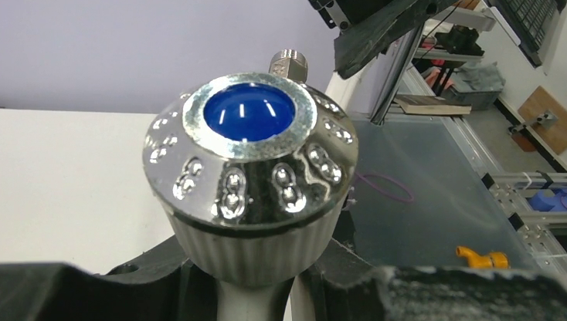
depth from camera for the spot at x=198, y=35
(in mm) -> 763 mm
Find the depth of the spot at x=84, y=60. (in mm) -> 765 mm
I'm checking: the spot at x=264, y=104 further than 30 mm from the camera? Write 1 for yes and 0 for no. -> 1
